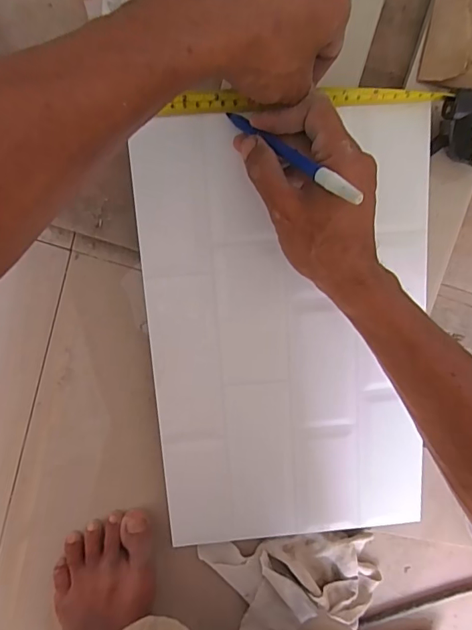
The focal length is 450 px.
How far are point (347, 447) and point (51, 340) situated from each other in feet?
0.982

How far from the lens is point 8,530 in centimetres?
45.3

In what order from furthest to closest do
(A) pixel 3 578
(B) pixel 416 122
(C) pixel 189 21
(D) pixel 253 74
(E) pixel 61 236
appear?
(A) pixel 3 578, (E) pixel 61 236, (B) pixel 416 122, (D) pixel 253 74, (C) pixel 189 21

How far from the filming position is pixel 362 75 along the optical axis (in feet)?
1.287

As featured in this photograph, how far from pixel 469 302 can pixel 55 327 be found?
39.4 centimetres

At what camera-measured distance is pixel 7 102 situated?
7.12 inches

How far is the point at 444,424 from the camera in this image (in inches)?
11.62

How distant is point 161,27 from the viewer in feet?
0.727

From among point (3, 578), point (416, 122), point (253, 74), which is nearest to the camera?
point (253, 74)

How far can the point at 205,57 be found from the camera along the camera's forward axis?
23.4 centimetres

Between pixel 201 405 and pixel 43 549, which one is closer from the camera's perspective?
pixel 201 405

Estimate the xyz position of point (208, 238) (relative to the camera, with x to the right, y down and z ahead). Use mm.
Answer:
(-24, -65, 388)

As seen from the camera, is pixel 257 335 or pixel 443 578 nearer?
pixel 257 335

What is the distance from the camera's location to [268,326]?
15.83 inches

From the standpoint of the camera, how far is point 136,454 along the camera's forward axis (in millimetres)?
459

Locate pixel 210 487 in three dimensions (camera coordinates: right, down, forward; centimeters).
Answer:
(-2.4, 16.5, 42.9)

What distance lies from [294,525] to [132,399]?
0.671 ft

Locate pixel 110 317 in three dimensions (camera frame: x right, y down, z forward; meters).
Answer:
(-0.120, 0.003, 0.434)

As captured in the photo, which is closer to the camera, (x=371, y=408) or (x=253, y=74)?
(x=253, y=74)

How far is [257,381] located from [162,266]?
0.134m

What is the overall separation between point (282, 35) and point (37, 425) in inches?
15.32

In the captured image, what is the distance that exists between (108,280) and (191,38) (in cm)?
24.7

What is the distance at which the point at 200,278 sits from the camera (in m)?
0.394
